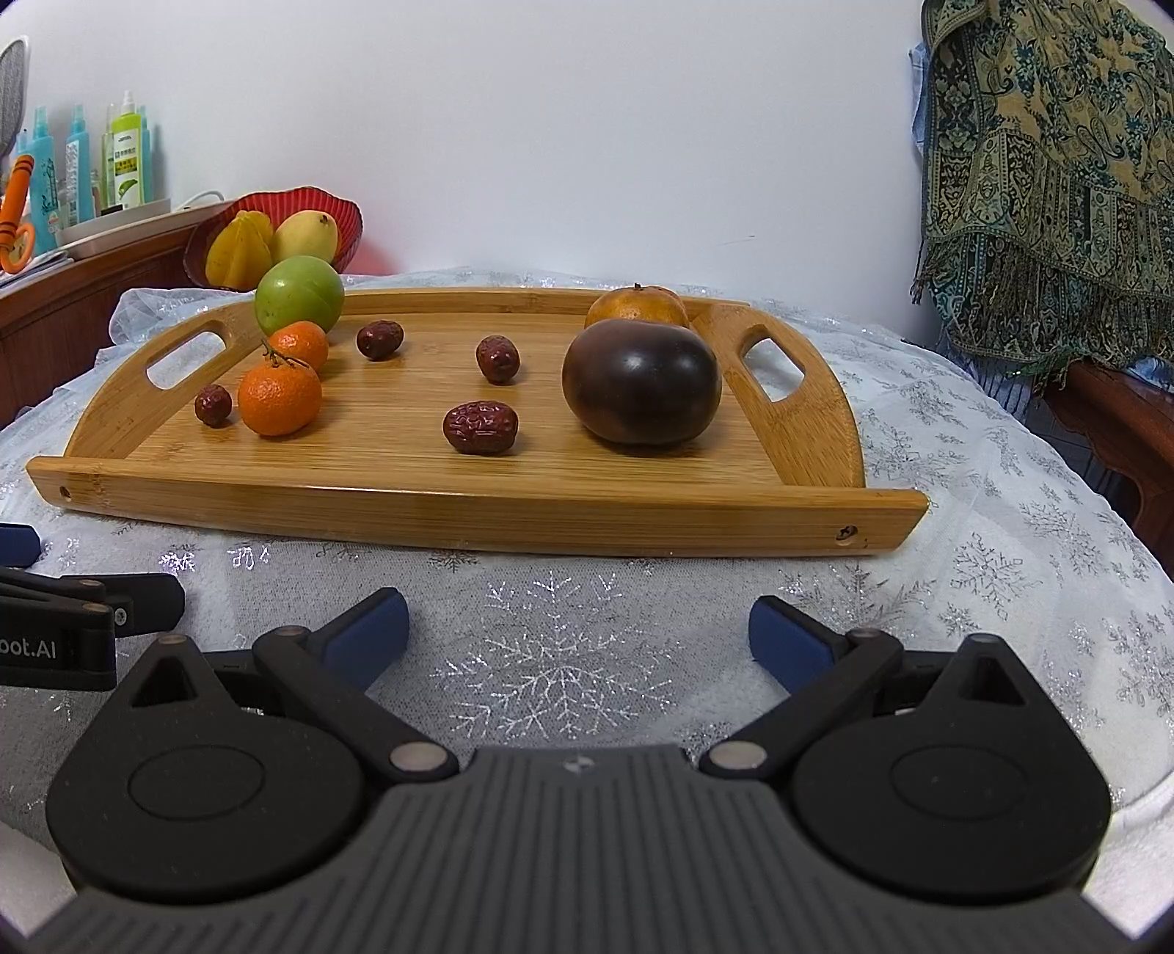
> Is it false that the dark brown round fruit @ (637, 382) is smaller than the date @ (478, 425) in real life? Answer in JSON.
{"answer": "yes"}
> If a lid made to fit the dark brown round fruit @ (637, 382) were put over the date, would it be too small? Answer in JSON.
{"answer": "no"}
